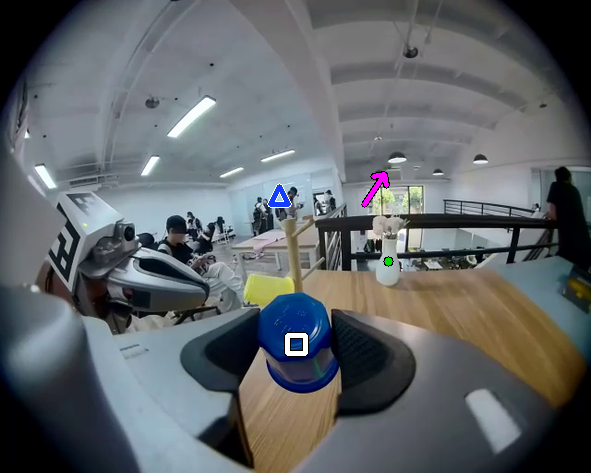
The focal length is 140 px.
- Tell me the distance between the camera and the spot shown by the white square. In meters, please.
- Its depth is about 0.07 m.
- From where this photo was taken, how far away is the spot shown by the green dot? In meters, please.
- The spot shown by the green dot sits about 0.50 m away.
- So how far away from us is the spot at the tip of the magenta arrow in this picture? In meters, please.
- About 5.38 m.
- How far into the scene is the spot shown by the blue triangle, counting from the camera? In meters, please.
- 5.51 m.
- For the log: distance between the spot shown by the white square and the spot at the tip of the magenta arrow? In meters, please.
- Approximately 7.38 m.
